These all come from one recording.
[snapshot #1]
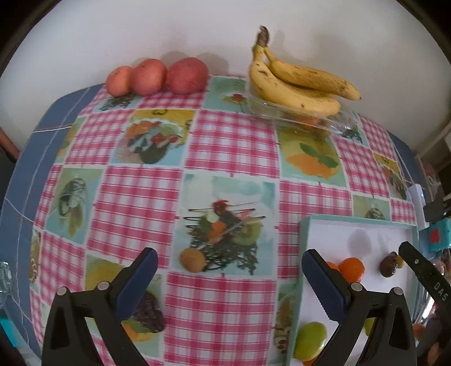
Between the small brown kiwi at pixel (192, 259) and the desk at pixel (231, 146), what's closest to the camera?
the small brown kiwi
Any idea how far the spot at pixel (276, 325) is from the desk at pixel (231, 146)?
23.5 cm
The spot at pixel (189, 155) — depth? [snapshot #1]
22.0 cm
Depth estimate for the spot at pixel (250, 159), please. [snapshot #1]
22.2 cm
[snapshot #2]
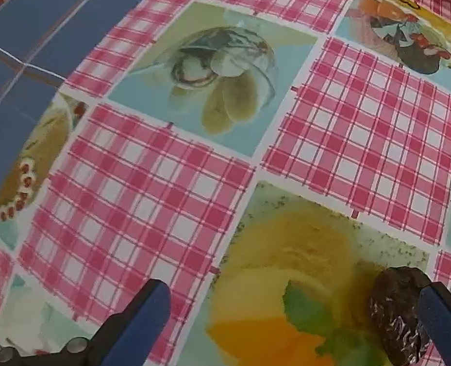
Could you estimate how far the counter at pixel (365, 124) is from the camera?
17.4 cm
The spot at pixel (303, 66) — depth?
19.1 cm
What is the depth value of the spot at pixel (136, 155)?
17.7 cm
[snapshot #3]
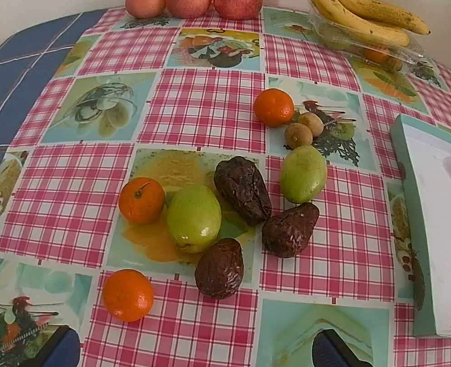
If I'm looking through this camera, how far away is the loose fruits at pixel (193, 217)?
18.6 cm
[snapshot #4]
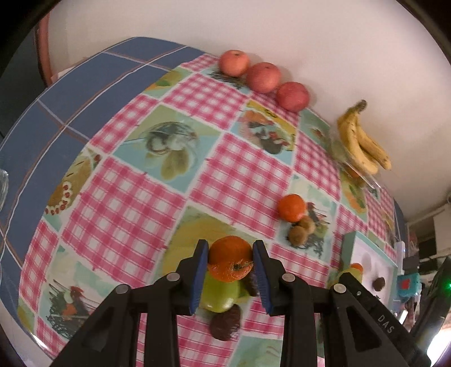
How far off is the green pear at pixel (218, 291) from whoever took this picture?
14.5 cm
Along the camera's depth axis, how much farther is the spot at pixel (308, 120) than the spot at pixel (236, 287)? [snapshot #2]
3.0 cm
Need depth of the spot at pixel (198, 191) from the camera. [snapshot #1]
20.5 cm
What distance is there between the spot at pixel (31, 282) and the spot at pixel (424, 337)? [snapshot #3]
33.3 cm
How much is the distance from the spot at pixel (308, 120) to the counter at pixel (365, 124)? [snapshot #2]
3.8 cm
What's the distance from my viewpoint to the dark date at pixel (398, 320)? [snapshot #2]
10.9 cm
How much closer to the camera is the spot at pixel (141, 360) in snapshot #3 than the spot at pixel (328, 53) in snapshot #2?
3.8 cm
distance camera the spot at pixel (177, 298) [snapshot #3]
18.5 cm
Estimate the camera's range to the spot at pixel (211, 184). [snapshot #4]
21.6 cm
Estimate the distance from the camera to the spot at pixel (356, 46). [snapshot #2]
19.5 cm
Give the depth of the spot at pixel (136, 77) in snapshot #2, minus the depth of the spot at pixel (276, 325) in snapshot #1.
4.3 cm
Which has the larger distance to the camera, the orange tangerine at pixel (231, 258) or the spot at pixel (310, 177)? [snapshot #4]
the spot at pixel (310, 177)
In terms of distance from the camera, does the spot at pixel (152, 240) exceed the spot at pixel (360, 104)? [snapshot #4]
no
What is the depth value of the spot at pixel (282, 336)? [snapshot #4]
17.3 cm
